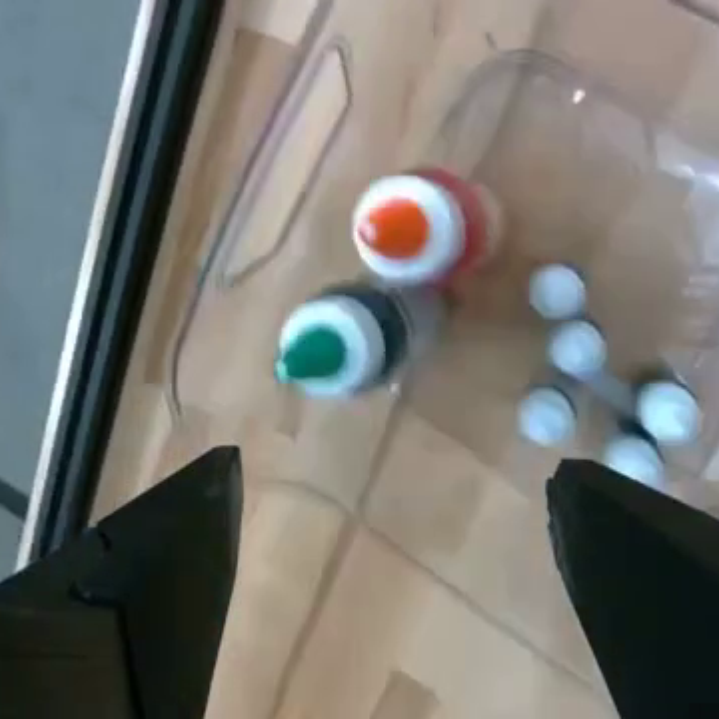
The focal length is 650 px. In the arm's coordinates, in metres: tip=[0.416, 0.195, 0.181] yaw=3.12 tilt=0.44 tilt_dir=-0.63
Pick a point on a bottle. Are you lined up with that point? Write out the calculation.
Bottle: at (358, 330)
Where the gripper would land: (517, 372)
Offset right in the picture ≈ -0.032 m
Offset up in the picture ≈ 0.021 m
Picture right, in the arm's axes = (cos(yaw), sin(yaw)) = (cos(3.12), sin(3.12)) = (-1.000, 0.022)
Picture up, in the arm's axes = (-sin(yaw), cos(yaw)) = (-0.022, -1.000)
Move = offset right × picture right + offset up × picture up = -0.032 × (-1.000, 0.022) + 0.021 × (-0.022, -1.000) = (0.032, -0.022) m
New position = tip + move = (0.416, 0.195) + (0.032, -0.022) = (0.448, 0.173) m
Distance to move = √(0.032² + (-0.022)²) = 0.039 m
Lined up (within 0.02 m)? 0.039 ≥ 0.02, so no
